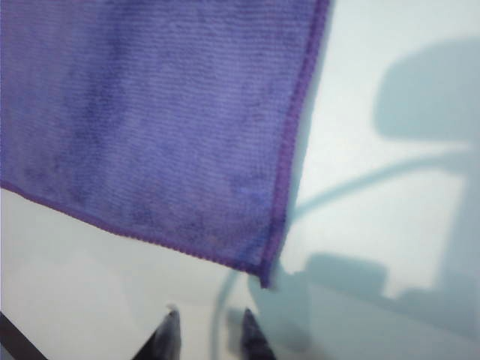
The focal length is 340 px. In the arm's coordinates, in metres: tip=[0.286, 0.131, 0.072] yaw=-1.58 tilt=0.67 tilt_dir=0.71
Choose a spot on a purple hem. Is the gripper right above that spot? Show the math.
Purple hem: at (287, 148)
Going straight down, the gripper lands at: (268, 272)
Error right in the picture ≈ 0.008 m
Error up in the picture ≈ 0.047 m
Picture right, in the arm's axes = (cos(yaw), sin(yaw)) = (cos(-1.58), sin(-1.58)) = (-0.009, -1.000)
Picture up, in the arm's axes = (-sin(yaw), cos(yaw)) = (1.000, -0.009)
Move = error right * picture right + error up * picture up = 0.008 * (-0.009, -1.000) + 0.047 * (1.000, -0.009) = (0.047, -0.008) m
New position = tip + move = (0.286, 0.131) + (0.047, -0.008) = (0.333, 0.123) m
Length of the move = sqrt(0.047^2 + (-0.008)^2) = 0.048 m
Lined up (within 0.02 m)? 0.048 >= 0.02, so no
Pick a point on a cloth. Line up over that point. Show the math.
Cloth: at (151, 112)
Going straight down, the gripper lands at: (268, 272)
Error right in the picture ≈ -0.058 m
Error up in the picture ≈ 0.063 m
Picture right, in the arm's axes = (cos(yaw), sin(yaw)) = (cos(-1.58), sin(-1.58)) = (-0.009, -1.000)
Picture up, in the arm's axes = (-sin(yaw), cos(yaw)) = (1.000, -0.009)
Move = error right * picture right + error up * picture up = -0.058 * (-0.009, -1.000) + 0.063 * (1.000, -0.009) = (0.064, 0.057) m
New position = tip + move = (0.286, 0.131) + (0.064, 0.057) = (0.350, 0.188) m
Length of the move = sqrt(0.064^2 + 0.057^2) = 0.086 m
Lined up before moving (within 0.02 m)? 0.086 >= 0.02, so no
